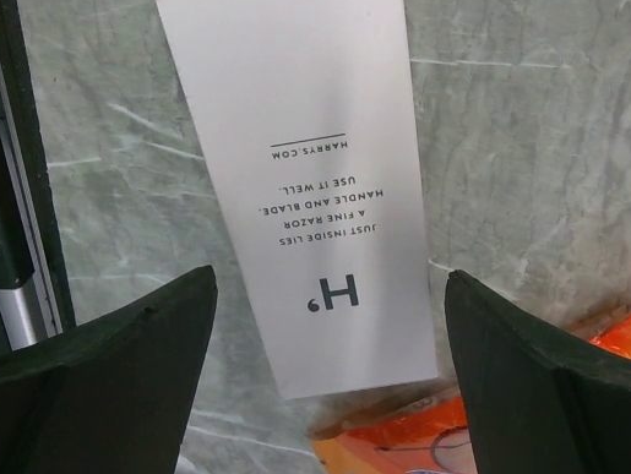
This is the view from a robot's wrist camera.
Operator: Given the spot at (365,295) and the spot at (237,85), return the one farther from the camera.
Robot: the spot at (365,295)
Operator: Given the spot at (370,1) and the spot at (484,14), return the one farther from the camera.
Robot: the spot at (484,14)
Operator: Given the spot at (591,102) and the spot at (179,7), return the one farther from the camera.
Robot: the spot at (591,102)
Operator: Guess how far the spot at (185,170) is from the lens. (in m)
Robot: 0.165 m
Operator: how far between the spot at (179,7) and the spot at (237,85)
(in m)
Robot: 0.021 m
